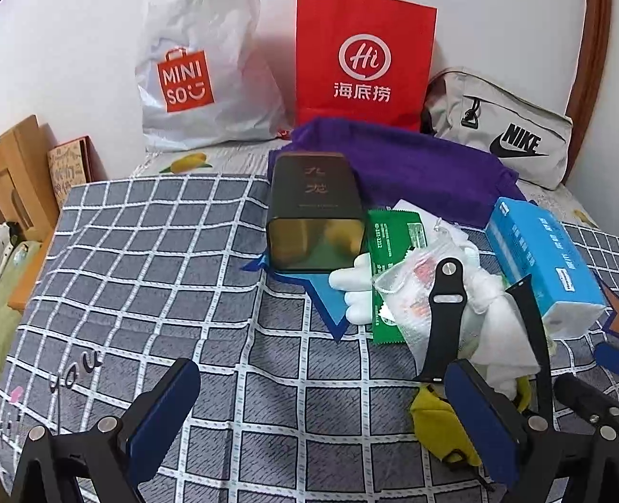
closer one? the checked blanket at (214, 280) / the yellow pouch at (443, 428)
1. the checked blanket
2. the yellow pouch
2. the yellow pouch
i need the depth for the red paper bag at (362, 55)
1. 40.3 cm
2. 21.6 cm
1. 40.3 cm
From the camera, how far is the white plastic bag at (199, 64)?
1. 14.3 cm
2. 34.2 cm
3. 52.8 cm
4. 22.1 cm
2. 34.2 cm
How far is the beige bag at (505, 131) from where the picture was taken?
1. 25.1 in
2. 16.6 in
2. 16.6 in
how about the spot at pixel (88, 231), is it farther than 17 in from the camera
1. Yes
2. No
2. No
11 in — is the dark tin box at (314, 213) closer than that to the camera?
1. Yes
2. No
1. Yes
